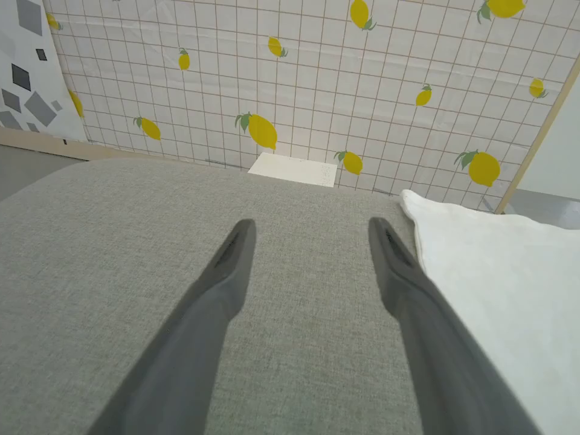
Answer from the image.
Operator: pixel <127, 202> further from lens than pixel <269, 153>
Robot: no
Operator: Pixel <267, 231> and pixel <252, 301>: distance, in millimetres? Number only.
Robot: 73
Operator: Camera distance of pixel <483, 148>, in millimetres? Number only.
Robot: 719
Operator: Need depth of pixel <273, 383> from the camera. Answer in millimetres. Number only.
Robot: 154
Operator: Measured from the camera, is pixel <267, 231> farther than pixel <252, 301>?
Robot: yes
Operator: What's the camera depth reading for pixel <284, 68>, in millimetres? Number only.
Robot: 706
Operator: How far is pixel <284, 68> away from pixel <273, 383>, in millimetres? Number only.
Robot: 710
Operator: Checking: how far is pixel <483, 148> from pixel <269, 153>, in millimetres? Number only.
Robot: 564
